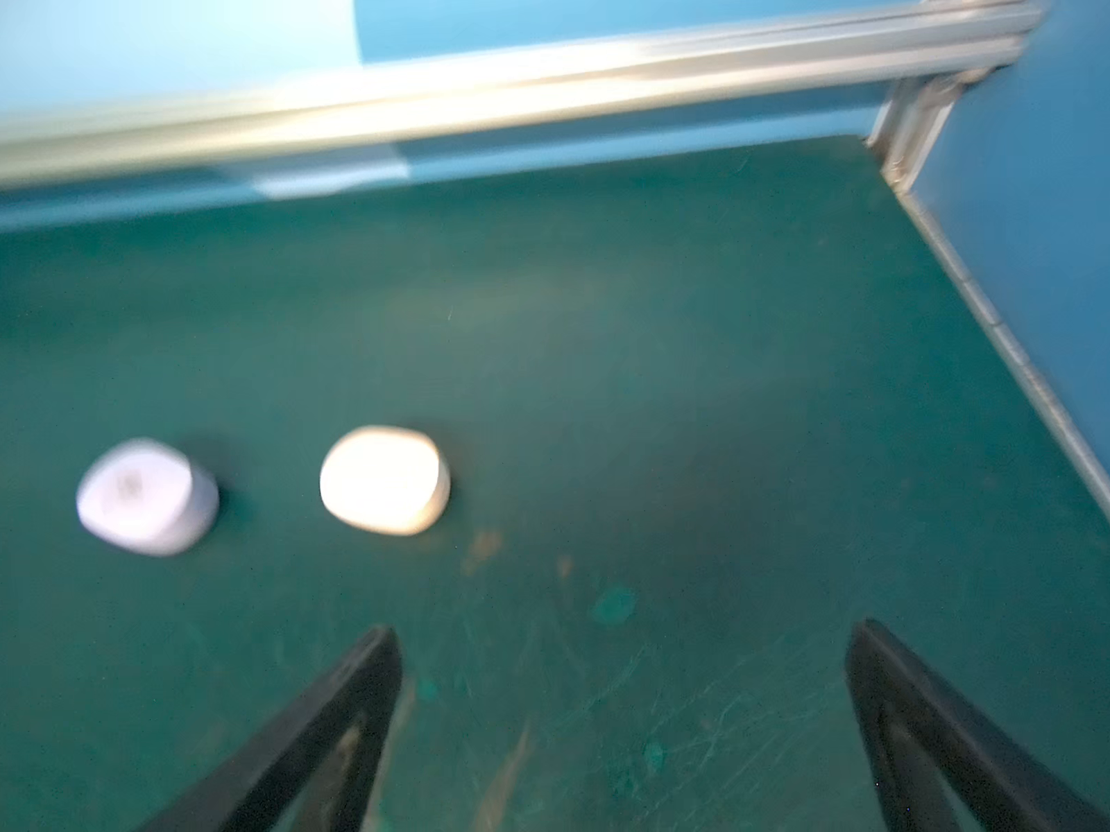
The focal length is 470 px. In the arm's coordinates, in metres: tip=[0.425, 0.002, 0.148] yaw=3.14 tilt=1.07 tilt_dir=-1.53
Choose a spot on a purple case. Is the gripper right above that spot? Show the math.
Purple case: pixel (147, 496)
Where the gripper would land: (629, 684)
Gap right in the picture ~ -0.231 m
Gap up in the picture ~ 0.074 m
Picture right, in the arm's axes = (cos(yaw), sin(yaw)) = (cos(3.14), sin(3.14)) = (-1.000, 0.002)
Picture up, in the arm's axes = (-sin(yaw), cos(yaw)) = (-0.002, -1.000)
Move = gap right * picture right + gap up * picture up = -0.231 * (-1.000, 0.002) + 0.074 * (-0.002, -1.000) = (0.231, -0.074) m
Goal = tip + move = (0.425, 0.002) + (0.231, -0.074) = (0.656, -0.072) m
Distance to move = sqrt(0.231**2 + (-0.074)**2) = 0.243 m
Lined up (within 0.02 m)? 0.243 >= 0.02, so no
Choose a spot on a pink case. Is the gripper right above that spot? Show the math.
Pink case: pixel (384, 480)
Where the gripper would land: (629, 684)
Gap right in the picture ~ -0.113 m
Gap up in the picture ~ 0.078 m
Picture right, in the arm's axes = (cos(yaw), sin(yaw)) = (cos(3.14), sin(3.14)) = (-1.000, 0.002)
Picture up, in the arm's axes = (-sin(yaw), cos(yaw)) = (-0.002, -1.000)
Move = gap right * picture right + gap up * picture up = -0.113 * (-1.000, 0.002) + 0.078 * (-0.002, -1.000) = (0.113, -0.078) m
Goal = tip + move = (0.425, 0.002) + (0.113, -0.078) = (0.538, -0.076) m
Distance to move = sqrt(0.113**2 + (-0.078)**2) = 0.137 m
Lined up (within 0.02 m)? 0.137 >= 0.02, so no
